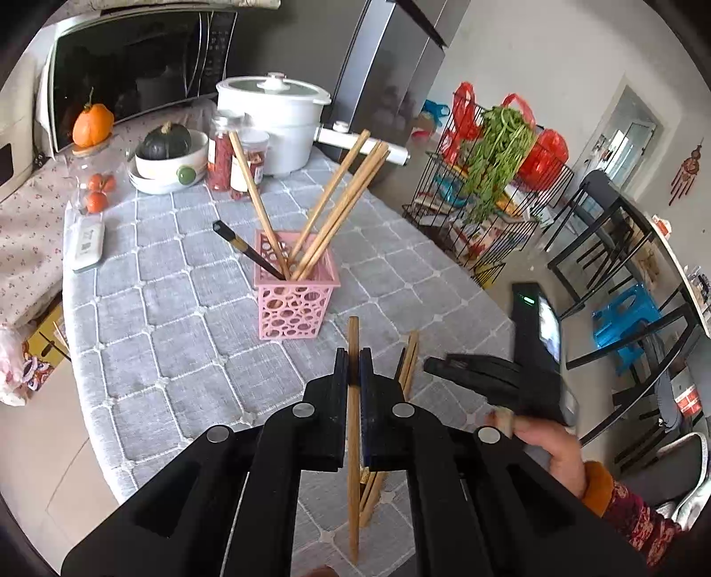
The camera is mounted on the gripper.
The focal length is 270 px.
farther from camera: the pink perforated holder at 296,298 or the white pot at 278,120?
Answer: the white pot
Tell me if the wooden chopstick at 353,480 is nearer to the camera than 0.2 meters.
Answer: yes
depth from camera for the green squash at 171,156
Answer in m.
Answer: approx. 0.353 meters
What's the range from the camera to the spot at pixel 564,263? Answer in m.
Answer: approx. 1.627 meters
